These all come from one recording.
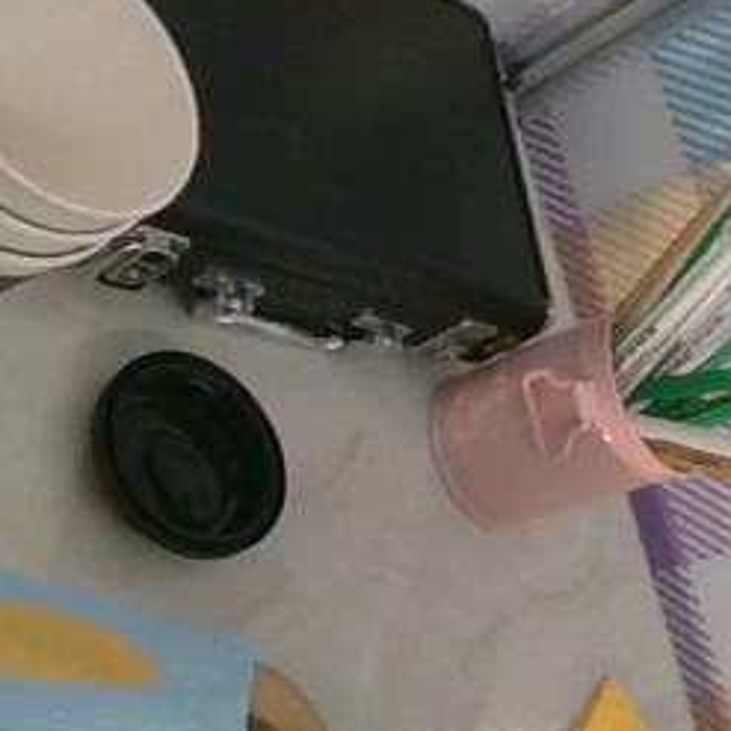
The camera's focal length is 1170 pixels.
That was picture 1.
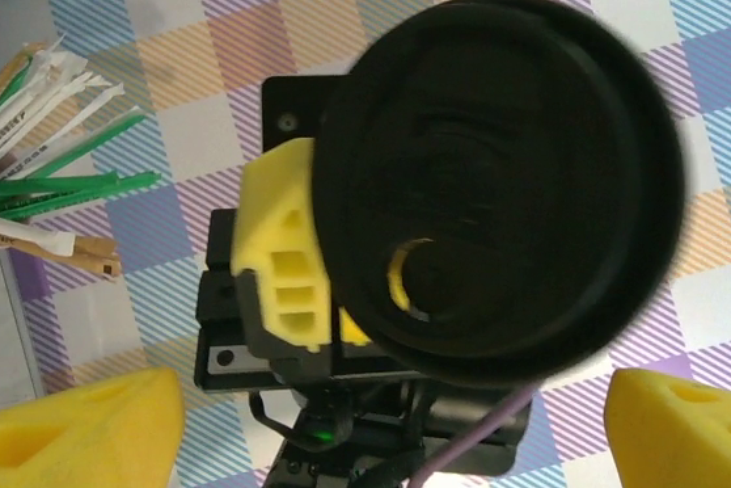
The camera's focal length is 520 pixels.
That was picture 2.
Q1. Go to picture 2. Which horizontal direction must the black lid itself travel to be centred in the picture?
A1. left

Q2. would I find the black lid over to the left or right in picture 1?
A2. left

